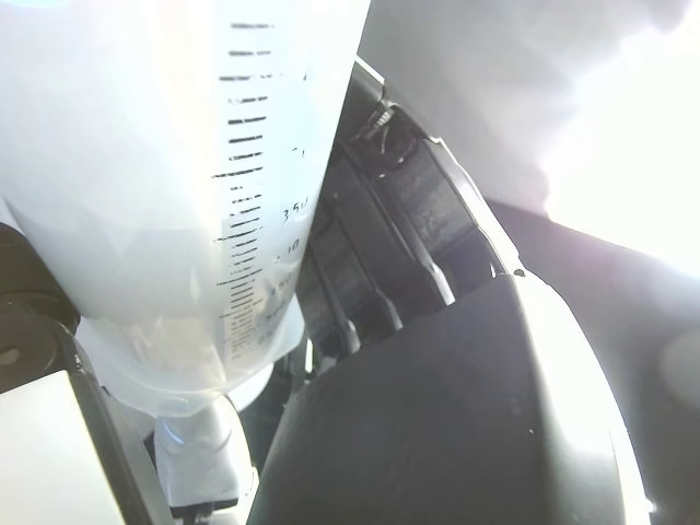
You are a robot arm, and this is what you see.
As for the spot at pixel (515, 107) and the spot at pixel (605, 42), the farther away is the spot at pixel (515, 107).
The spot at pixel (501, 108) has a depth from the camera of 0.342 meters.
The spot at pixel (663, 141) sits 0.304 meters from the camera.
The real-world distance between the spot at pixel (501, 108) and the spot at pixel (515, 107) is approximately 0.013 meters.
